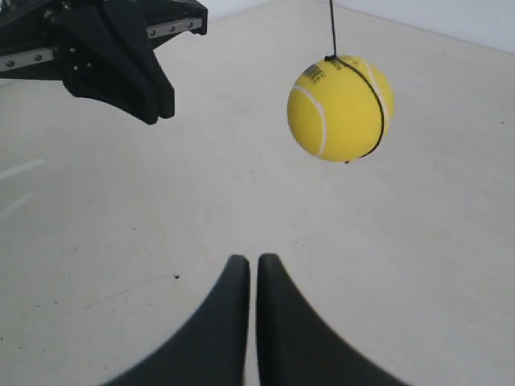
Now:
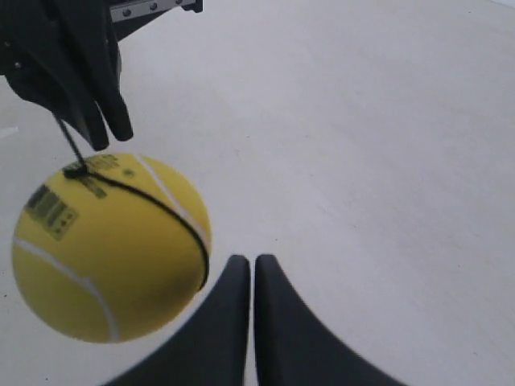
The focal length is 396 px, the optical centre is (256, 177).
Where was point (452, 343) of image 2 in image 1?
[451, 319]
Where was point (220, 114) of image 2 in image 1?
[232, 143]
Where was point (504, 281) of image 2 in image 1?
[490, 269]
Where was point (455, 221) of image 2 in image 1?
[445, 224]
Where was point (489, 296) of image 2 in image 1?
[479, 281]
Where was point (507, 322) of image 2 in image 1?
[495, 300]
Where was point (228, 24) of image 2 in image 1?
[230, 65]
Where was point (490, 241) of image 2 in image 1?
[476, 238]
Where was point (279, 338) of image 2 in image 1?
on the gripper
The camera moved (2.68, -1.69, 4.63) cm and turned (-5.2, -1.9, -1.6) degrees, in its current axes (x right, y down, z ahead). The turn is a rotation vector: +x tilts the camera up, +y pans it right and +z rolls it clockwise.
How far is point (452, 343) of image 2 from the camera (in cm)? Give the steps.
Match in image 1: (451, 319)
Lens distortion: small
With the camera's turn undone = (451, 319) rotated by (5.2, 1.9, 1.6) degrees = (458, 287)
Shift in y = 287 - 343 = -56 px
Pixels from centre = 287 - 177 = 110 px
Depth = (focal length * move down - pixels from centre * move ahead) / shift = (396 * (-1.69) - 110 * 4.63) / (-56) = (-669.24 - 509.3) / (-56) = -1178.54 / (-56) = 21.0 cm
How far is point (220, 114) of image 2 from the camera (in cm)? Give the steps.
Match in image 1: (232, 143)
Lens distortion: small
With the camera's turn undone = (232, 143) rotated by (5.2, 1.9, 1.6) degrees = (246, 106)
Shift in x = 246 - 220 = 26 px
Pixels from centre = 246 - 256 = -10 px
Depth = (focal length * move right - pixels from centre * move ahead) / shift = (396 * 2.68 - (-10) * 4.63) / 26 = (1061.28 - (-46.3)) / 26 = 1107.58 / 26 = 42.6 cm
